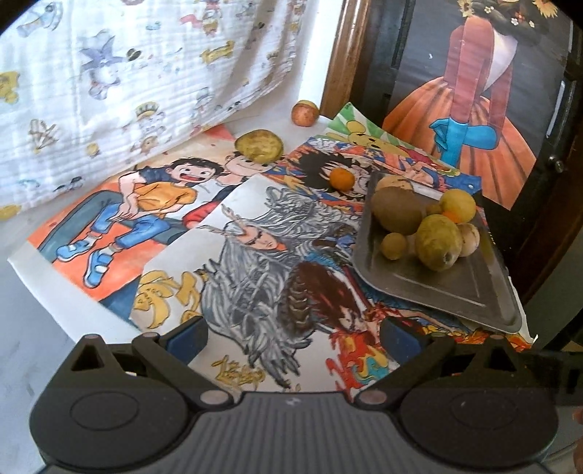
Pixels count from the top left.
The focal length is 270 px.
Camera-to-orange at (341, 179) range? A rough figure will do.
About 0.36 m from the camera.
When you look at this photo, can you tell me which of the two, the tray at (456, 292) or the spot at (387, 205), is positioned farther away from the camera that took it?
The spot at (387, 205) sits farther back.
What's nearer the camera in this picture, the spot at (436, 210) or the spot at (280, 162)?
Closer: the spot at (436, 210)
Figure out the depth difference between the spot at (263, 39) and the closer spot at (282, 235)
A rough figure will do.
Around 0.12 m, I think.
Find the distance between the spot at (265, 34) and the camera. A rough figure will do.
About 0.38 m.
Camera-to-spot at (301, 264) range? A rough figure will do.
0.23 m.
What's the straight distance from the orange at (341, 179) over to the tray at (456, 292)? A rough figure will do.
roughly 0.21 m
